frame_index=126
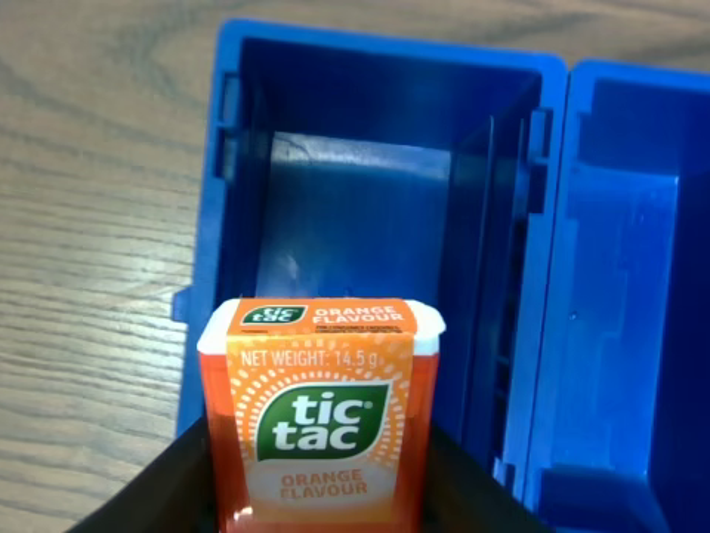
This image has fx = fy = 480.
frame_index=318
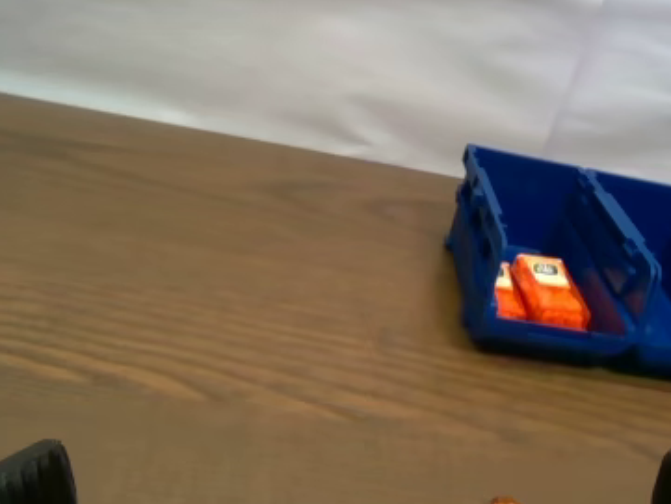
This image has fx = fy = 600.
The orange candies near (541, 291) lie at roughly 40cm from the camera.
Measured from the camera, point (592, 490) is 30cm away.
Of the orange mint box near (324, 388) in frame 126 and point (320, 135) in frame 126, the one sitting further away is point (320, 135) in frame 126.
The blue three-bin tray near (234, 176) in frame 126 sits 14cm from the camera.
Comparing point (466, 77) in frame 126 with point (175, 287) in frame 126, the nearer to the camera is point (466, 77) in frame 126.
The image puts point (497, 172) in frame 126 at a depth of 16cm.
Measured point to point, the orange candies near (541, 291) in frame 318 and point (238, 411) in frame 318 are 22cm apart.
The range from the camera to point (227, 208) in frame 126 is 13cm.
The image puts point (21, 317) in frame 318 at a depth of 34cm.
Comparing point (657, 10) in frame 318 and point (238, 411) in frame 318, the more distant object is point (657, 10) in frame 318.
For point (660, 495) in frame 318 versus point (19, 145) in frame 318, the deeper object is point (19, 145) in frame 318.
